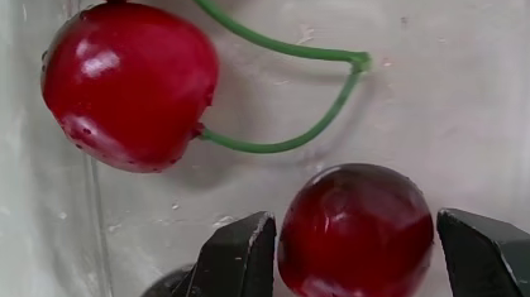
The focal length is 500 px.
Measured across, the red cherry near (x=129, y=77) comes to 3.0 centimeters.
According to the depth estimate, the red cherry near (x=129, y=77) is 9.2 centimeters from the camera.
